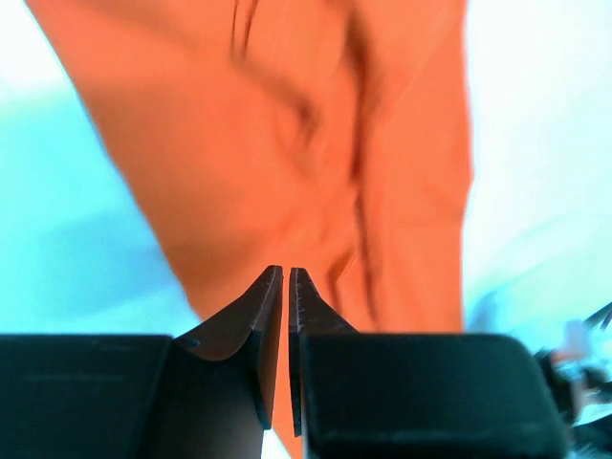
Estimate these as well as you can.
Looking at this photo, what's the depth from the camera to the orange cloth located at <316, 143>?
About 8.6 inches from the camera.
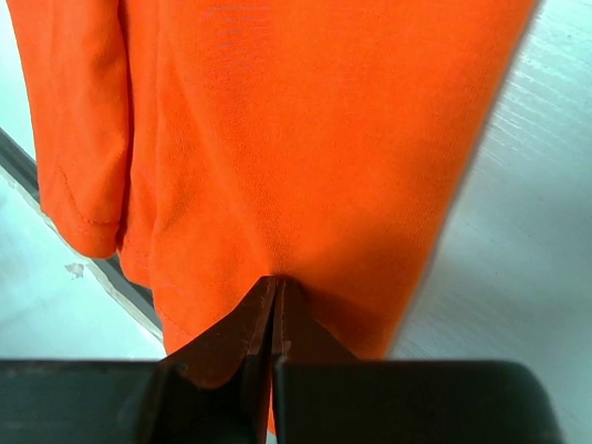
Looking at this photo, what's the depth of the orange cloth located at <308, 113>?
About 4.6 inches from the camera.
